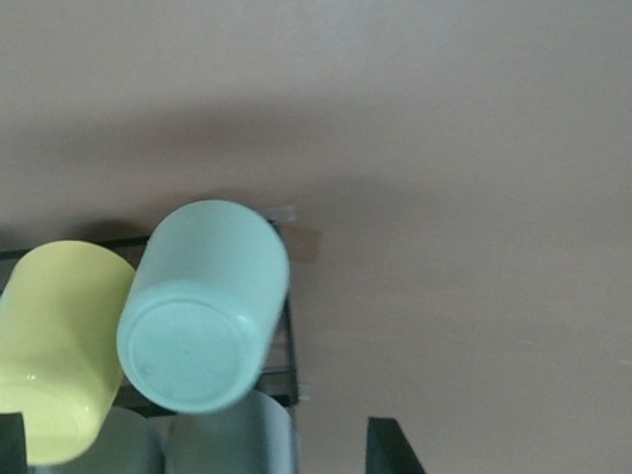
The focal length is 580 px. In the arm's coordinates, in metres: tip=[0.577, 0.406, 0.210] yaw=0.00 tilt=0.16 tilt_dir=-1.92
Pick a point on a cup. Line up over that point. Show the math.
Cup: at (208, 295)
Going straight down, the gripper lands at: (217, 338)
Gap right in the image ≈ -0.003 m
Gap up in the image ≈ 0.017 m
Image right, in the arm's axes = (cos(yaw), sin(yaw)) = (cos(0.00), sin(0.00)) = (1.000, 0.000)
Image up, in the arm's axes = (-sin(yaw), cos(yaw)) = (0.000, 1.000)
Move = gap right × image right + gap up × image up = -0.003 × (1.000, 0.000) + 0.017 × (0.000, 1.000) = (-0.003, 0.017) m
Goal = tip + move = (0.577, 0.406) + (-0.003, 0.017) = (0.574, 0.423) m
Length of the move = √((-0.003)² + 0.017²) = 0.017 m
Lined up before the move (within 0.02 m)? 0.017 < 0.02, so yes
